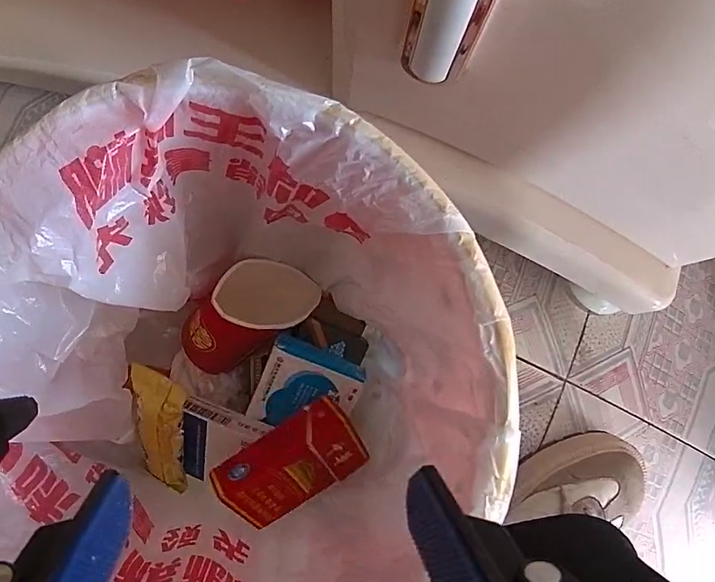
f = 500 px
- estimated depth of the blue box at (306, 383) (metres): 0.30
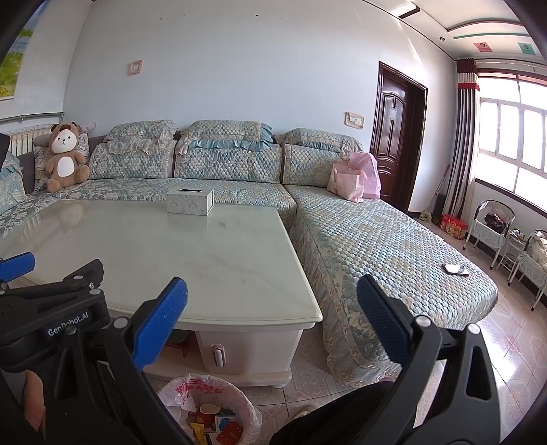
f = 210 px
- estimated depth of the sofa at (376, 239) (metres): 0.92
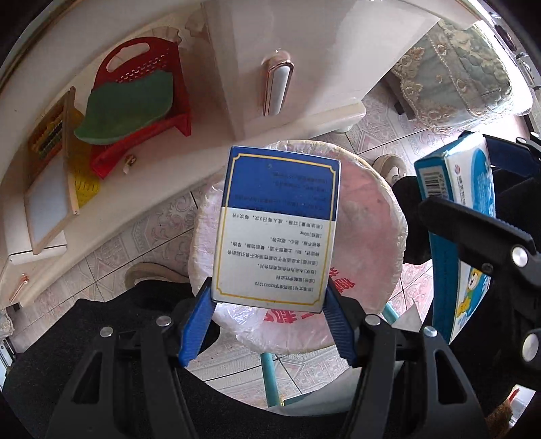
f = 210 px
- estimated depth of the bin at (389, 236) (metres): 0.23
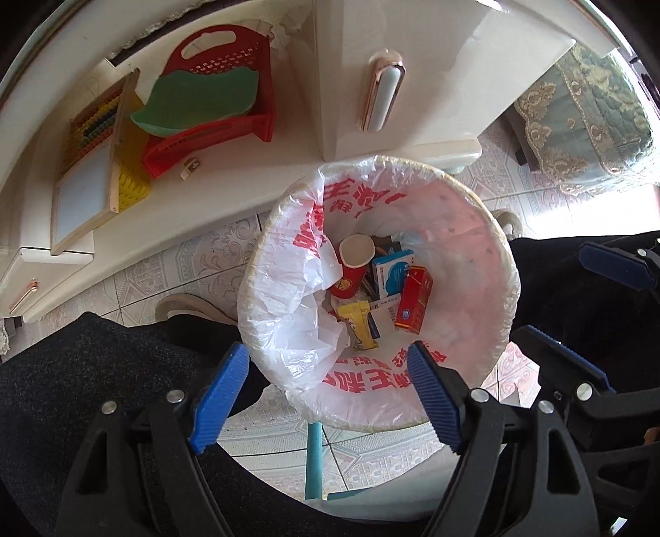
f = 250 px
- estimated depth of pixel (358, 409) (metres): 0.22
